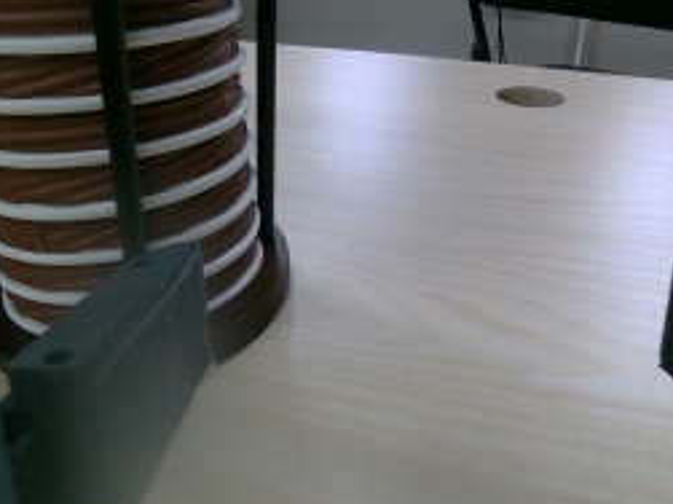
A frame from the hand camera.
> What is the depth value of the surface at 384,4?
158.7 cm
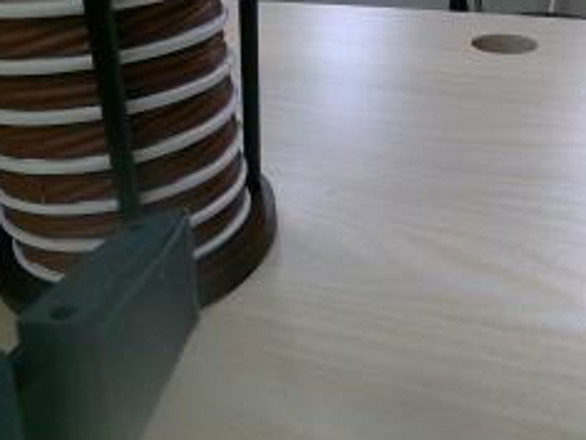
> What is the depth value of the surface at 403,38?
42.4 cm
